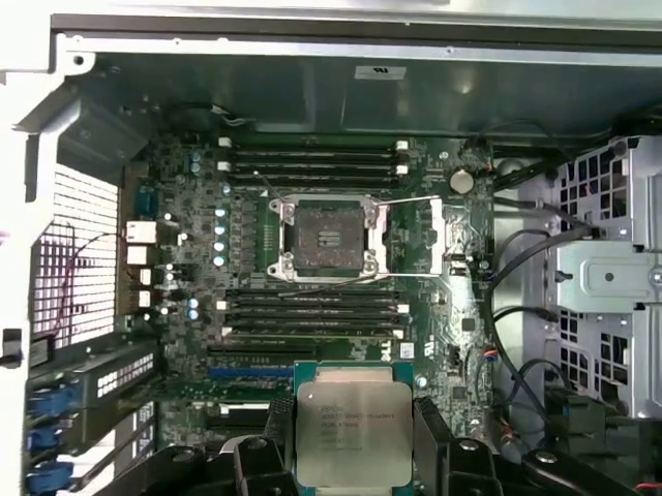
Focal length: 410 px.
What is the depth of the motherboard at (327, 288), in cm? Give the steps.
Physical size ≈ 27.5 cm
Edge pixels: (155, 291), (479, 286)
Size in pixels = sqrt((479 - 155)^2 + (291 - 286)^2) = 324 px
Distance = focal length * physical size / size in pixels = 410 * 27.5 / 324 = 34.8 cm
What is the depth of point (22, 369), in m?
0.197
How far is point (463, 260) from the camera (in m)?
0.349
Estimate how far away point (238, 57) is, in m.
0.210
